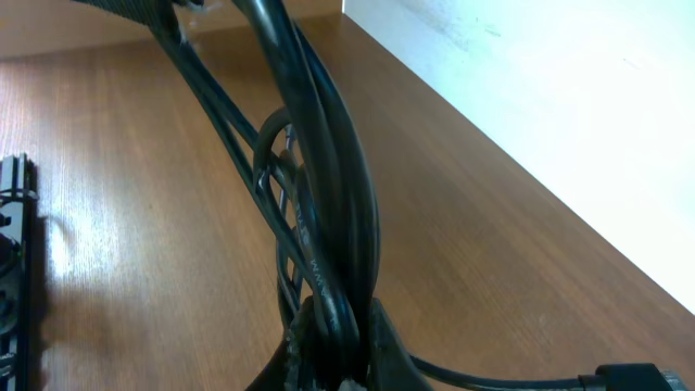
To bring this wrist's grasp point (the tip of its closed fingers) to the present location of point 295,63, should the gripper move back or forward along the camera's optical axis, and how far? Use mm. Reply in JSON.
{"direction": "back", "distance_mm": 18}

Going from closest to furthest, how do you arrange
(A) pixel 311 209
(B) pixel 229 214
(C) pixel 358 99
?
(A) pixel 311 209 → (B) pixel 229 214 → (C) pixel 358 99

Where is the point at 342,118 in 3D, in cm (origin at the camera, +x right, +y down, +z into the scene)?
(-0.1, -1.8, 8.3)

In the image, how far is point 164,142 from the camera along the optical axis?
600 mm

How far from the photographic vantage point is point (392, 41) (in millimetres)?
866

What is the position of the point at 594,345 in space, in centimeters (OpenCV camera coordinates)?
(30.8, 18.8, 43.1)

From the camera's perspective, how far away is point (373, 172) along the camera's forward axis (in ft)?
1.961

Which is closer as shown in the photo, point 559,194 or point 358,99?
point 559,194

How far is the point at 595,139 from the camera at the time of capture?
0.514 meters

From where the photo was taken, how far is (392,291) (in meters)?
0.456

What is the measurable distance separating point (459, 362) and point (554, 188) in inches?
14.07

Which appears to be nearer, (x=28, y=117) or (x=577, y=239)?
(x=577, y=239)

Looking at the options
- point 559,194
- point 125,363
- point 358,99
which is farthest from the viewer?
point 358,99

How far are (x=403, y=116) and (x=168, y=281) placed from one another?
1.667 ft

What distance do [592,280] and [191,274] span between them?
1.791ft

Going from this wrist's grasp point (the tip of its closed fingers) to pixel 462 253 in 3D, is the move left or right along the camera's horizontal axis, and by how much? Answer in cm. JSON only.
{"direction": "right", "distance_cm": 16.8}

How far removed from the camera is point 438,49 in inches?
28.95

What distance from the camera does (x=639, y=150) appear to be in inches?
18.47

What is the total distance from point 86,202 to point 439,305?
51.5cm

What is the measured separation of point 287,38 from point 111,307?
457 mm

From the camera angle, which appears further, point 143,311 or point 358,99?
point 358,99

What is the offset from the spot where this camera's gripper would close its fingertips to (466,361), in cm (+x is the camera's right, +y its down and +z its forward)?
(14.1, 15.9, 31.1)

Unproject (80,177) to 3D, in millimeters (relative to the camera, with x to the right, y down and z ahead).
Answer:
(-405, -25, 535)

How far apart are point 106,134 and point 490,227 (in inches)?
25.75

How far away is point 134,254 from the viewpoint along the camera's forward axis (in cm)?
45.8

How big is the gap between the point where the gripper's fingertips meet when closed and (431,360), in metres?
0.360

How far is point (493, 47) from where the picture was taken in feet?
2.027
